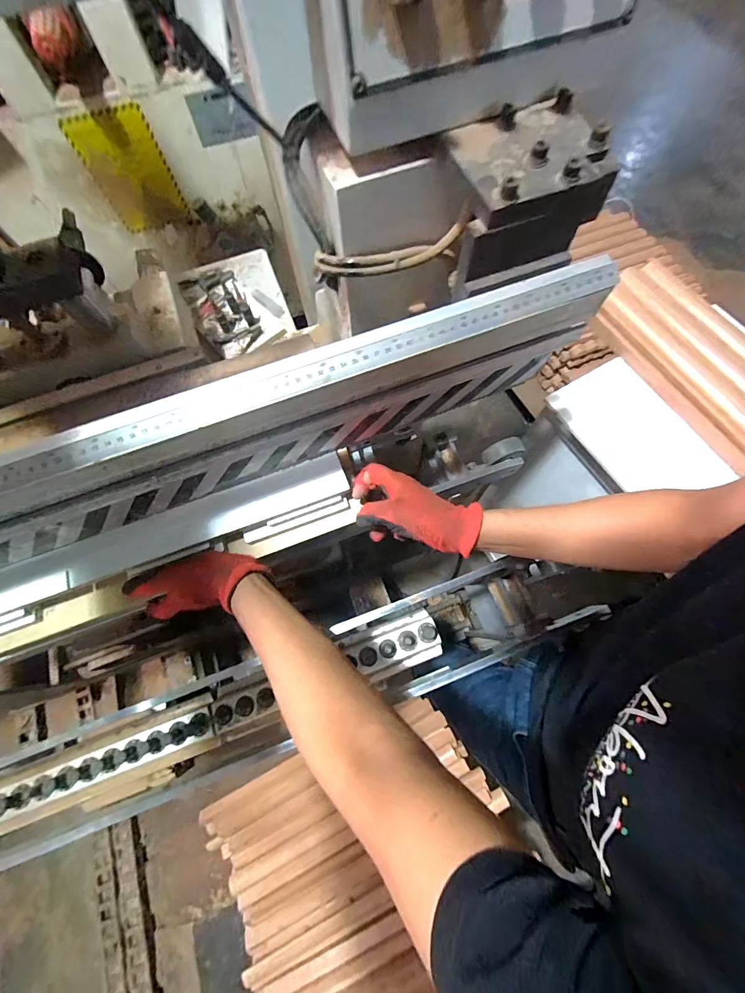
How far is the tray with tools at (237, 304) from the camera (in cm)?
74.4
